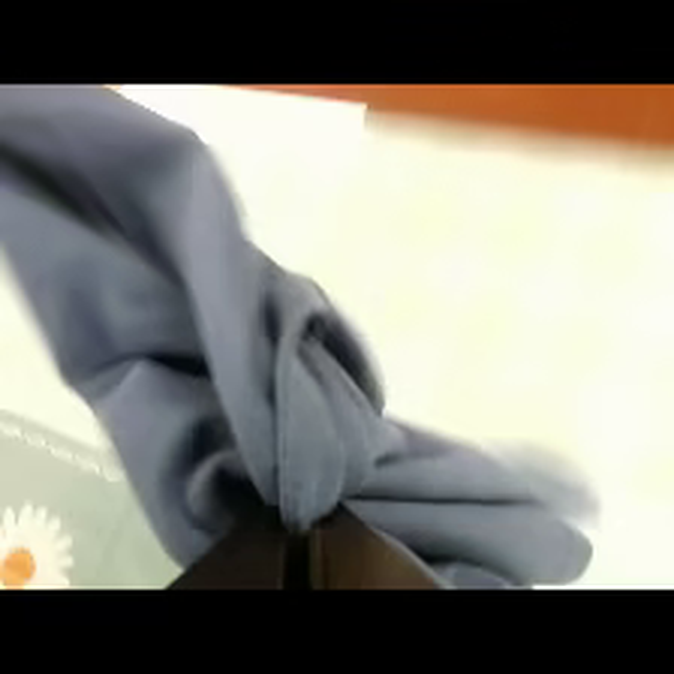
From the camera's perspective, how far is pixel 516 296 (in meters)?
0.57

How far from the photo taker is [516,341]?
0.56 metres

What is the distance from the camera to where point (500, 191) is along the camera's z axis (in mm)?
592

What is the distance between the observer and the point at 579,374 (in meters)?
0.54

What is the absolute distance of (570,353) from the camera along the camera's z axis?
21.41 inches

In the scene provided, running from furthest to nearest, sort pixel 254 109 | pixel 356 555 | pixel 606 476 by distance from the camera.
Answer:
1. pixel 254 109
2. pixel 606 476
3. pixel 356 555

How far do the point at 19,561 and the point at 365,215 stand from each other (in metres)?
0.44

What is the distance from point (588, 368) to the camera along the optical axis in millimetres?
537

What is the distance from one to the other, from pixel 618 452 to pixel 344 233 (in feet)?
0.97

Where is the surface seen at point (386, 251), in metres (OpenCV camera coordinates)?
(0.084, -0.110, 0.615)

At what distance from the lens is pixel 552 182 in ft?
1.90

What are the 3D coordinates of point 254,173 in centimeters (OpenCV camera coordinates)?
(-3.8, -20.0, 68.3)

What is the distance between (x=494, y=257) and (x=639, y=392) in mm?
157

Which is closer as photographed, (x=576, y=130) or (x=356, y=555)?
(x=356, y=555)

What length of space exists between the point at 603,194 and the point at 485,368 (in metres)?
0.17

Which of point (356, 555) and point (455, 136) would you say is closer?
point (356, 555)

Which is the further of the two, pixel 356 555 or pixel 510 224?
pixel 510 224

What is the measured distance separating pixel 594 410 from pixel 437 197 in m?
0.23

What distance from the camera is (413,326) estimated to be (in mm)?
589

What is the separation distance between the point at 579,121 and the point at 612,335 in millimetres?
193

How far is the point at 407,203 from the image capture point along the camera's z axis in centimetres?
61.9

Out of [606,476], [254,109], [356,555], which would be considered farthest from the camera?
[254,109]

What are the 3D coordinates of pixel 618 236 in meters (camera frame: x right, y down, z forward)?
(0.260, -0.110, 0.552)
